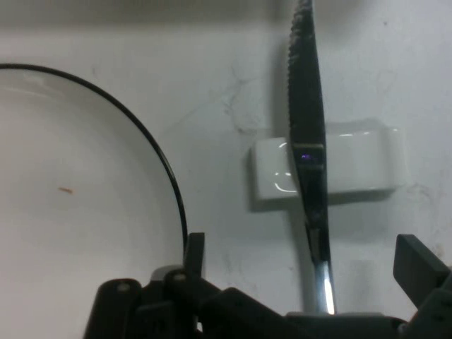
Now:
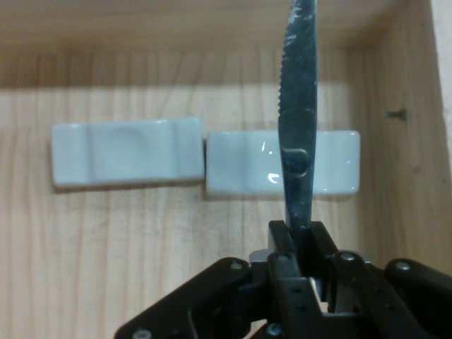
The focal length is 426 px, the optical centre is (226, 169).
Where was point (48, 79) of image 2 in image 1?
out of view
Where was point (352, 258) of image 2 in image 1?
on the gripper
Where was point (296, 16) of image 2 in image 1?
moved
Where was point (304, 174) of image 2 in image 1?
moved
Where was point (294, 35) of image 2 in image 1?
moved
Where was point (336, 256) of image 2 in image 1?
on the gripper
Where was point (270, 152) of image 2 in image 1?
out of view
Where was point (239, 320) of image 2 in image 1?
moved
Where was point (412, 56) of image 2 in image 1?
out of view
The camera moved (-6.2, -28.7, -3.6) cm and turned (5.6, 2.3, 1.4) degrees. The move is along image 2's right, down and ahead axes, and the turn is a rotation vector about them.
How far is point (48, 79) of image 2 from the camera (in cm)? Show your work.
In image 1: out of view, so can't triangulate
Depth by eye ≈ 32.7 cm
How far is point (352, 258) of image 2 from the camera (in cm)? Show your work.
In image 1: it moves with the camera, so can't triangulate
Depth by eye ≈ 13.8 cm
